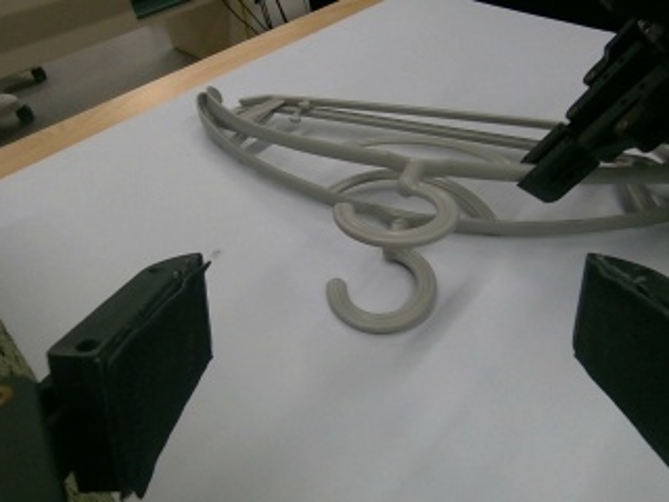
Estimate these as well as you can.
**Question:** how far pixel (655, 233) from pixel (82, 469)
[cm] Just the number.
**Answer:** 33.2

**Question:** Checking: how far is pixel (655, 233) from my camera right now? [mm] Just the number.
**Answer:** 287

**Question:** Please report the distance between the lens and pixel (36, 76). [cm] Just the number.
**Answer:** 180.4

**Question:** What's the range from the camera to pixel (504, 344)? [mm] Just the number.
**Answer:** 241

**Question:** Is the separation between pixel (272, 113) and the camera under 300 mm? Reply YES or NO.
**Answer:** NO

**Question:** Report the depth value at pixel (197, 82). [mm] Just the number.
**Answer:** 504

